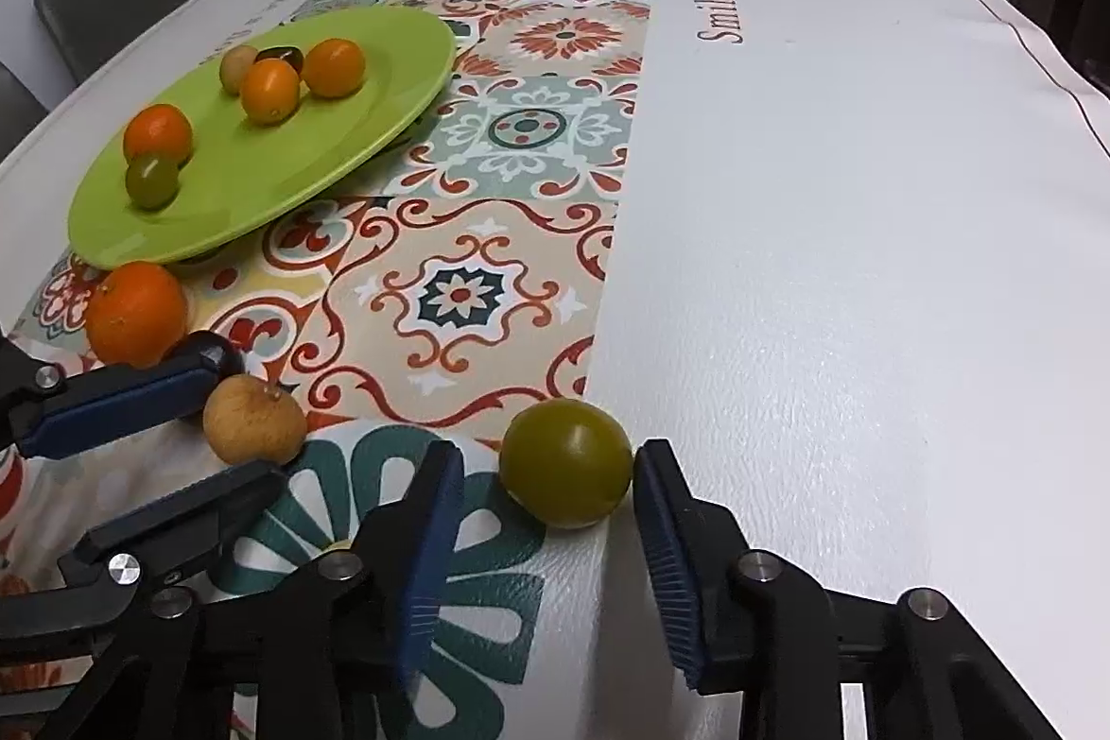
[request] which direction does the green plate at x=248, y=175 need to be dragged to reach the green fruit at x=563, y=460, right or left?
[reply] right
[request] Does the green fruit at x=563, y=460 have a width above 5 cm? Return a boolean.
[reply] false
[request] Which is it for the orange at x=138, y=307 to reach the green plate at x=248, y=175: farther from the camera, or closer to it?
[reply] farther
